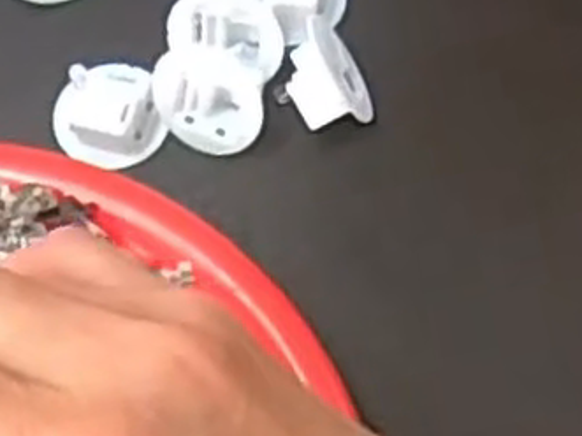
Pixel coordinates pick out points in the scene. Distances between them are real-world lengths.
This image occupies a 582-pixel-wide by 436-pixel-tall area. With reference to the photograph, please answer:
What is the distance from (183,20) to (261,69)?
0.086ft

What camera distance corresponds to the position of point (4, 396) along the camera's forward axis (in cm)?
18.9

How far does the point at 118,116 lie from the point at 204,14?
0.038 meters

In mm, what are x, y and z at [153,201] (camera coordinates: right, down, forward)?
(-36, -4, 316)

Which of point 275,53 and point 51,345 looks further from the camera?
point 275,53

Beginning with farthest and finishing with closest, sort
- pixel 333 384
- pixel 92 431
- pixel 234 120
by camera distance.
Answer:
pixel 234 120, pixel 333 384, pixel 92 431

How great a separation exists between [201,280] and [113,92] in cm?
6.8

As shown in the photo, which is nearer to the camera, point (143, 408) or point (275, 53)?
point (143, 408)

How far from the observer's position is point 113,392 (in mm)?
188

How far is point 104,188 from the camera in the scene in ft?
1.040

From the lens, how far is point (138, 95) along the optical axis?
34.4 cm

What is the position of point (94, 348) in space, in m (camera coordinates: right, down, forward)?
(-0.031, 0.021, 0.195)

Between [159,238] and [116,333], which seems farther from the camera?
[159,238]

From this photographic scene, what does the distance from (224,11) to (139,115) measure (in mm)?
38

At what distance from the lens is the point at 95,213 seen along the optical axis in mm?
316

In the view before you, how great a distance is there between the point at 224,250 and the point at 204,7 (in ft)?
0.248

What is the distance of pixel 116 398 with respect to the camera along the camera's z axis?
18.7cm

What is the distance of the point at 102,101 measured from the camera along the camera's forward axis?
0.343 m

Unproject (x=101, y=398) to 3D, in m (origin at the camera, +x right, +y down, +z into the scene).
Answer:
(-0.029, 0.028, 0.187)

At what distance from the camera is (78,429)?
0.182 meters

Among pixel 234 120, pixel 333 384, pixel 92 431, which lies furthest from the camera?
pixel 234 120

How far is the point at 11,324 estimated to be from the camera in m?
0.200
